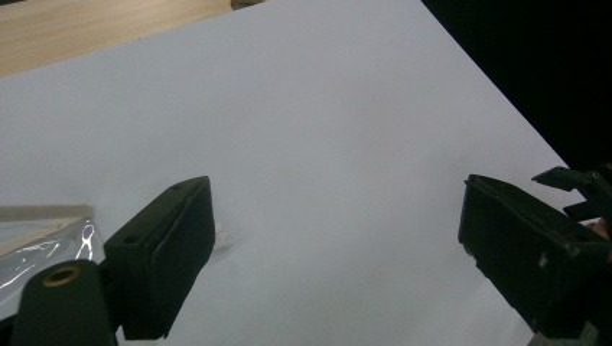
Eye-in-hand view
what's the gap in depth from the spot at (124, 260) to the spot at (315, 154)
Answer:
Around 27.9 centimetres.
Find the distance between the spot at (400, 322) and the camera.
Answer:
Around 30.2 centimetres.
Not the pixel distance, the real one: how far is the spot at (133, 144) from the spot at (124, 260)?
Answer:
Around 26.5 centimetres.
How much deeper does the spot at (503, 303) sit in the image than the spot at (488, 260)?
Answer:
Around 25.5 centimetres.
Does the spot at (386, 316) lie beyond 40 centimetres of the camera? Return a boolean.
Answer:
False
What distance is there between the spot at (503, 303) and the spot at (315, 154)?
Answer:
Around 26.2 centimetres.
